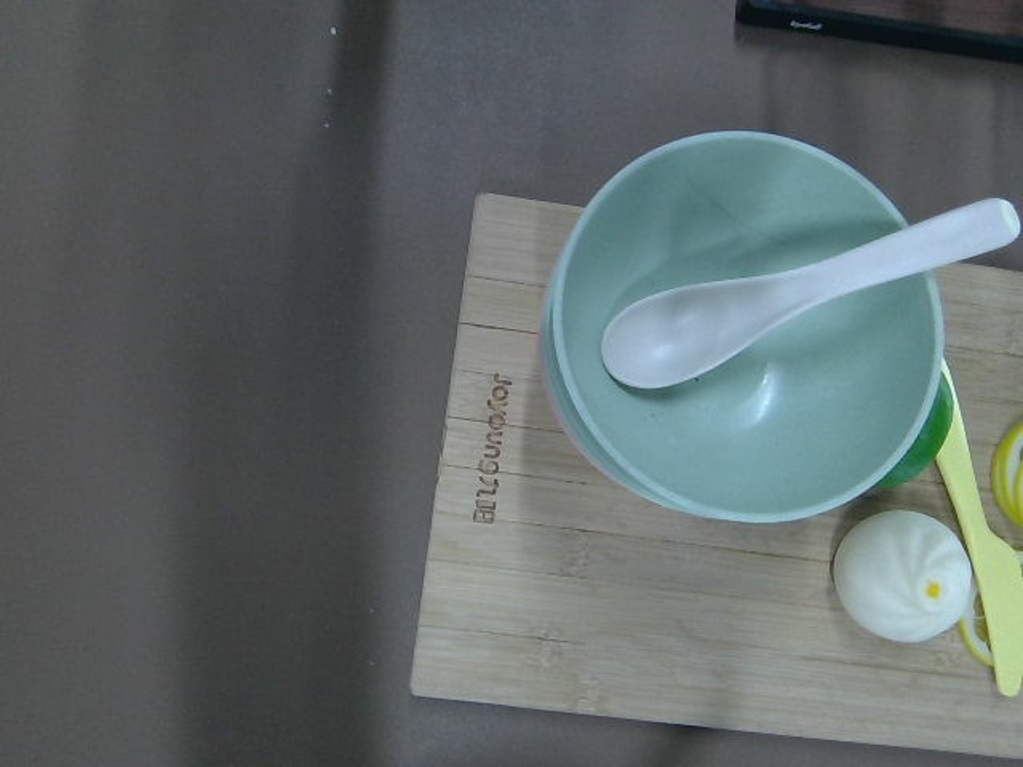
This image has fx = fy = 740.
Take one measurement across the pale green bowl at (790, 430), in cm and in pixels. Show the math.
True size ≈ 13.4 cm
Opposite edges: (744, 133), (744, 520)
Size in pixels = 520 - 133 = 387 px
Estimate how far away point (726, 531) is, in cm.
35.7
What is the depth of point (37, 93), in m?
0.354
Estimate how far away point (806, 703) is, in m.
0.357
